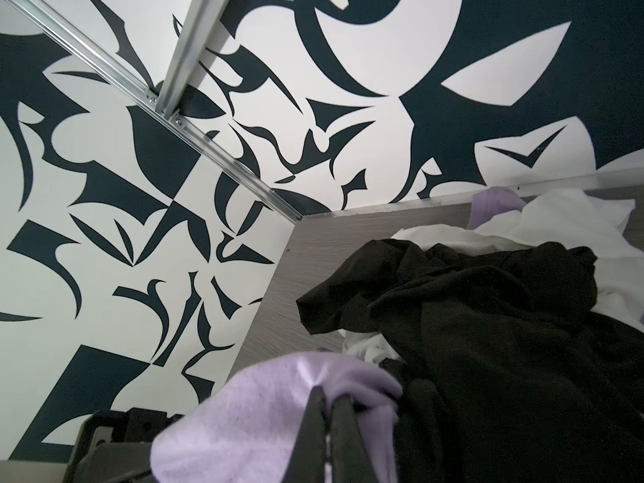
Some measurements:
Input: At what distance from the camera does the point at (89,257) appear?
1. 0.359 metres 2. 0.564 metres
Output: 2. 0.564 metres
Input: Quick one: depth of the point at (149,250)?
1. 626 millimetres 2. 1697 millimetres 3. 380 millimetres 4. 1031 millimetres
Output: 1. 626 millimetres
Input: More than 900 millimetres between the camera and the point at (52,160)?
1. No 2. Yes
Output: 1. No
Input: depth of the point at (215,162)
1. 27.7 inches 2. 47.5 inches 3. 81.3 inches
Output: 1. 27.7 inches
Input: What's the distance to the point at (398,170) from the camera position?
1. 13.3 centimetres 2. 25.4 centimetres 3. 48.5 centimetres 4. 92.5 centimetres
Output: 3. 48.5 centimetres
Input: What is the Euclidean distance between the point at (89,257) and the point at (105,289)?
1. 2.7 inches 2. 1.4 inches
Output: 1. 2.7 inches
